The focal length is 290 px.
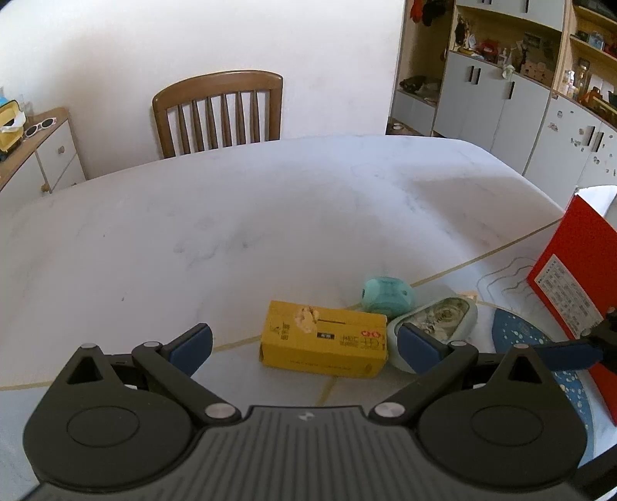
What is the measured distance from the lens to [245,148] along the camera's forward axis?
39.3 centimetres

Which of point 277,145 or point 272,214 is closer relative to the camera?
point 272,214

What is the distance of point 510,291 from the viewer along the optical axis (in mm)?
232

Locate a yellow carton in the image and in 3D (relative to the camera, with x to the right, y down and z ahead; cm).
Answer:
(324, 343), at (1.1, 4.9, 15.7)

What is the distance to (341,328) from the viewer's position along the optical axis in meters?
0.164

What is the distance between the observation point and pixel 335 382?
0.171m

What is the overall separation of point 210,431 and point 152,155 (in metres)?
1.108

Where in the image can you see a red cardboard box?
(579,293)

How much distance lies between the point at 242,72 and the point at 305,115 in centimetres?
32.7

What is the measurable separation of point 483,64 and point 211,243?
8.029 feet

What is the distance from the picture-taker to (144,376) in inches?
3.27

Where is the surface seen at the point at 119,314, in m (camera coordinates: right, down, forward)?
(-0.148, 0.046, 0.192)

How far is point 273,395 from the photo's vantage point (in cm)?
16.3

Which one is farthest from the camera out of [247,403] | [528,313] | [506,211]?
[506,211]

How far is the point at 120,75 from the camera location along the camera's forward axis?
667 mm

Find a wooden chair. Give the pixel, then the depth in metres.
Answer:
[225,84], 0.827 metres

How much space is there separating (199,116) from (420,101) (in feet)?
7.566

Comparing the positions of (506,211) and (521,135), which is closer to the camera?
(506,211)

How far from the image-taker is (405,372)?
0.174 metres

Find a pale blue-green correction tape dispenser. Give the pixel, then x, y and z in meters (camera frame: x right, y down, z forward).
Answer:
(436, 320), at (0.091, 0.044, 0.183)

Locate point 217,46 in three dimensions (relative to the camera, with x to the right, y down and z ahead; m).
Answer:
(-0.292, -0.704, 0.746)
